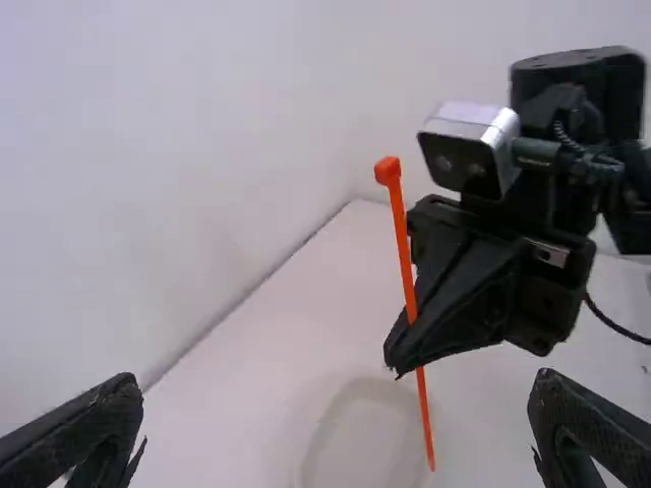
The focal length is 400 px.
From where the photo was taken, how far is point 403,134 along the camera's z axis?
943 millimetres

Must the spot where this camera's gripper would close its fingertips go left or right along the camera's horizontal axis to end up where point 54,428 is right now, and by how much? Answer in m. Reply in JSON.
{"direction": "left", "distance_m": 0.048}

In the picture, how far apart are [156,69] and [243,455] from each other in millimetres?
487

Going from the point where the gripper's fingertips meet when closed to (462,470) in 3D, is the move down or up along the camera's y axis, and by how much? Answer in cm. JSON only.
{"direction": "down", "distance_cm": 23.1}

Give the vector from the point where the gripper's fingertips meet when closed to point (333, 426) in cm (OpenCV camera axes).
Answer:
(-0.2, 19.9, 42.1)

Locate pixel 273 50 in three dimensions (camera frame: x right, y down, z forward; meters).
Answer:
(-0.104, -0.334, 0.667)

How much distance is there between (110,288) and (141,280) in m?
0.046

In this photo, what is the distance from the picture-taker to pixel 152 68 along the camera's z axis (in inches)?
18.86

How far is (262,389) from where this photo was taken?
56.7 centimetres

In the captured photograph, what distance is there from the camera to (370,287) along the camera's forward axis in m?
0.765

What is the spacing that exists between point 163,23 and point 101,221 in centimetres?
25.1

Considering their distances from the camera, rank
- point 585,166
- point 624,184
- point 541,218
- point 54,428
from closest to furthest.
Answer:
point 54,428 < point 585,166 < point 541,218 < point 624,184

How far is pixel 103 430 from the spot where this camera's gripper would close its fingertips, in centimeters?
5.0

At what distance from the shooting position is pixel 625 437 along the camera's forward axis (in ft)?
0.213

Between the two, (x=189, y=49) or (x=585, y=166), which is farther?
(x=189, y=49)

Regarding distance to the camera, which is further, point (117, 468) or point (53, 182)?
point (53, 182)

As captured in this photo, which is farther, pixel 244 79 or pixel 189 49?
pixel 244 79

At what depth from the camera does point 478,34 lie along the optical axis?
0.770m

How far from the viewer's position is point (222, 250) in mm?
669

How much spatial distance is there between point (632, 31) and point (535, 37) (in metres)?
0.147

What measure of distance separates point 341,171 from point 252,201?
0.350 metres

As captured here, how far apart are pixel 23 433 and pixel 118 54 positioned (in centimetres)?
48.5

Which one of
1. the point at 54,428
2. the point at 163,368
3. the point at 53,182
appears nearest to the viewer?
the point at 54,428

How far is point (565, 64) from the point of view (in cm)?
21.9

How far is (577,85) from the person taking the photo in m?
0.217

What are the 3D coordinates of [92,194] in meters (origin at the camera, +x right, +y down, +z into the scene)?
(-0.276, -0.061, 0.448)

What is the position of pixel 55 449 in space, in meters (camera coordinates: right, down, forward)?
(-0.047, 0.034, 0.067)
